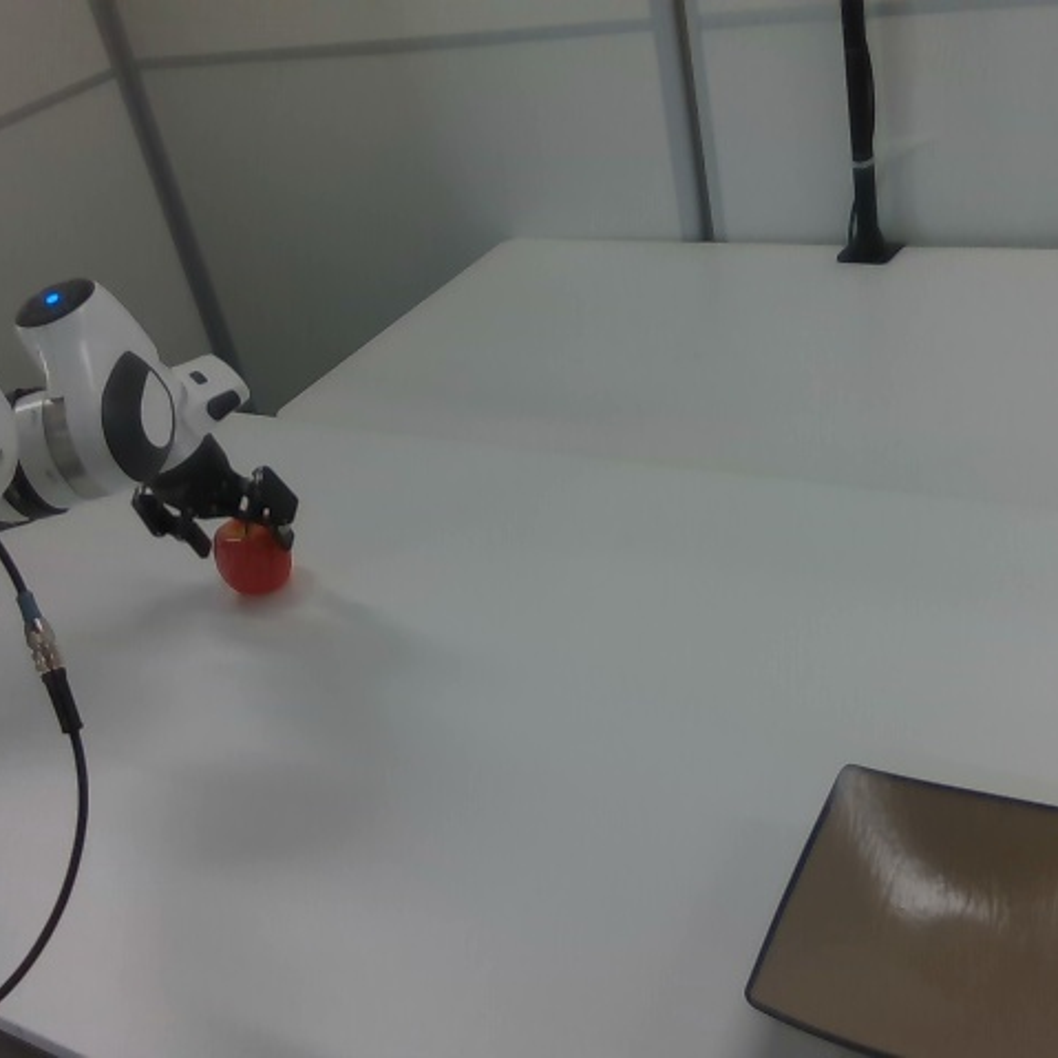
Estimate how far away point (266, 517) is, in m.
1.305
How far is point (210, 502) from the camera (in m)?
1.281
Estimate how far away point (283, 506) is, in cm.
130.5
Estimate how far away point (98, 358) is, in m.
1.080
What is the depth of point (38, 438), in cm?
105.8
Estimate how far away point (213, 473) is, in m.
1.248
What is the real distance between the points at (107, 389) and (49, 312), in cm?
8.5
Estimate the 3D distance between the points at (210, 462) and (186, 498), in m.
0.040
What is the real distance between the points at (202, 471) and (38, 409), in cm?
19.2
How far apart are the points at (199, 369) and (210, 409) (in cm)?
4.7
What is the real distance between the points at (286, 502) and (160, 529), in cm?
13.4
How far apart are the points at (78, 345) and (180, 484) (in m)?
0.191
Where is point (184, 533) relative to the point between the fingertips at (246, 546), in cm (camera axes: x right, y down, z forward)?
-5.4, -1.4, -3.1
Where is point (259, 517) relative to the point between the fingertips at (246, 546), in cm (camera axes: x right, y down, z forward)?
2.9, -2.9, -6.2
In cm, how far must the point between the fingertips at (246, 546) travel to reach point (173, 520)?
7.6
